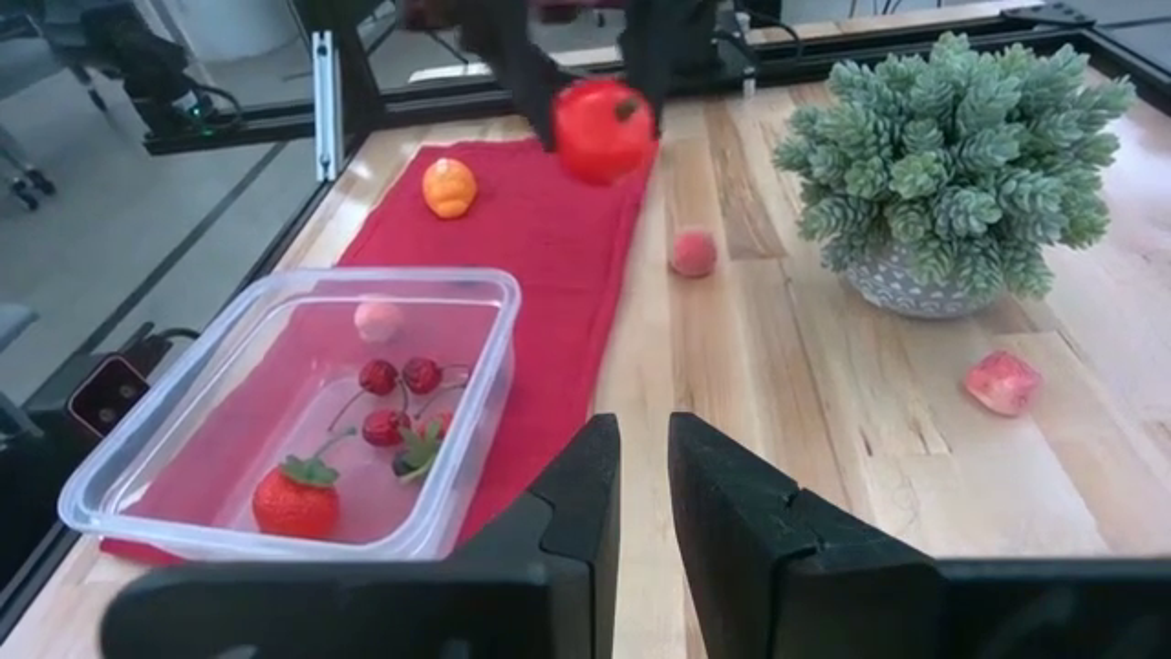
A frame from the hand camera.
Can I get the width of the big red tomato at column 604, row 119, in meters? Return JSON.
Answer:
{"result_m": 0.052}
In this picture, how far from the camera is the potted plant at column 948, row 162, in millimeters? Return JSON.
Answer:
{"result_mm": 263}
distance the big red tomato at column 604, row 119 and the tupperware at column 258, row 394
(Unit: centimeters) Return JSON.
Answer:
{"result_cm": 24.5}
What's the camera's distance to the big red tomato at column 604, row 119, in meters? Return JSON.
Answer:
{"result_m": 0.300}
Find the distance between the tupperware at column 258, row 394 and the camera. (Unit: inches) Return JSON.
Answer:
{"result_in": 13.2}
